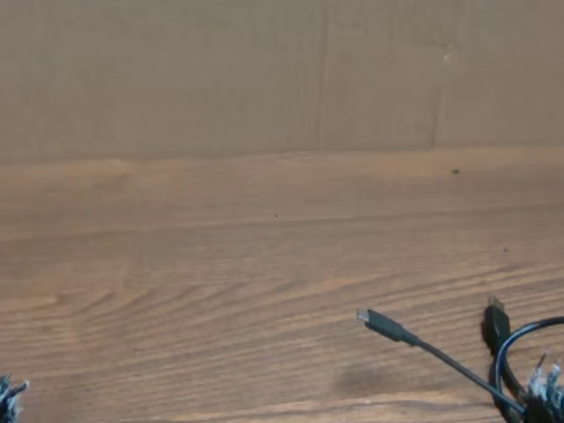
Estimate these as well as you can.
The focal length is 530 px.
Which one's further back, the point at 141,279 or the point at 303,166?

the point at 303,166

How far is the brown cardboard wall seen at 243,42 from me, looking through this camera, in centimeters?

57.1 centimeters

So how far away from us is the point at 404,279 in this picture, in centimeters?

41.5 centimeters

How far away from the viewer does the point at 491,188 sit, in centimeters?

56.2 centimeters

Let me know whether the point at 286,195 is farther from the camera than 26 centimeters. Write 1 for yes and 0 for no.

1

